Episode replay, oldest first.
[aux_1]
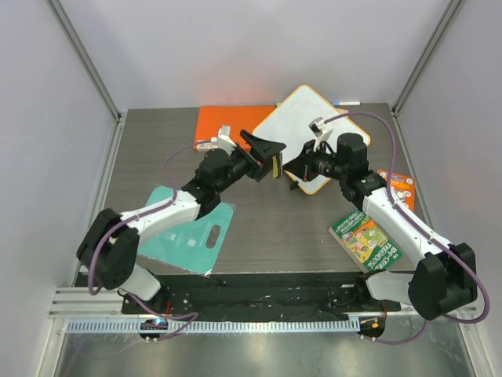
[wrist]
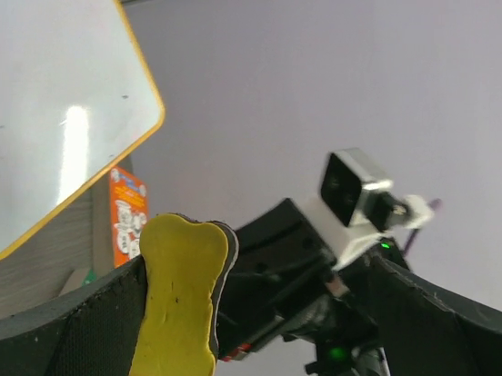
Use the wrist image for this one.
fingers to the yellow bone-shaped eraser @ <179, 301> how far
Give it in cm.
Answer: 4
